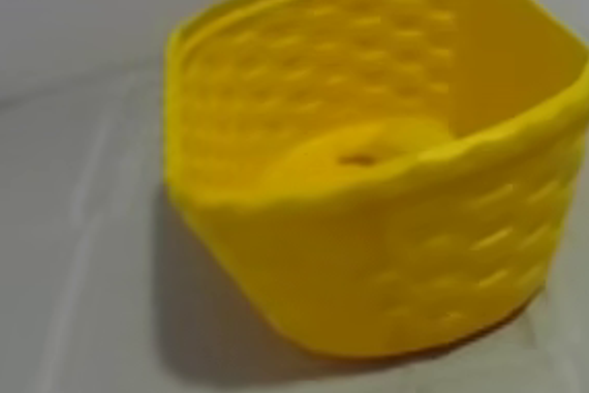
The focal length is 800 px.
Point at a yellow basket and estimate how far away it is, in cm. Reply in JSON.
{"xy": [383, 85], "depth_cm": 50.1}
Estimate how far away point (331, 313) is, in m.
0.35
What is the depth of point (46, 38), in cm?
65.5
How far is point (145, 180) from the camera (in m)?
0.55
